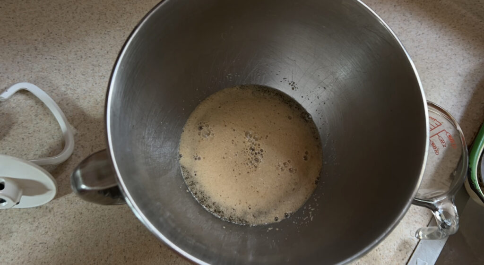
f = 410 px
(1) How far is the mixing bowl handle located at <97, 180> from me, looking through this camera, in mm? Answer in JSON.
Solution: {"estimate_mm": 279}
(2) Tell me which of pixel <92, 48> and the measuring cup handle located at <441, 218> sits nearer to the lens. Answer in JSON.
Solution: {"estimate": "measuring cup handle located at <441, 218>"}
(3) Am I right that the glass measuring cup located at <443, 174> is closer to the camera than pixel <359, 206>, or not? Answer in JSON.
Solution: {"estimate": false}
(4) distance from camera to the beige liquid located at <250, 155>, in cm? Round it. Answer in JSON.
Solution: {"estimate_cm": 39}
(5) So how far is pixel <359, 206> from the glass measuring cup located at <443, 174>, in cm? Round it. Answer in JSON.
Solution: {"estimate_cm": 12}
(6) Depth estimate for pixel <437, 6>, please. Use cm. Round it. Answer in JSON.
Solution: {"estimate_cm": 45}
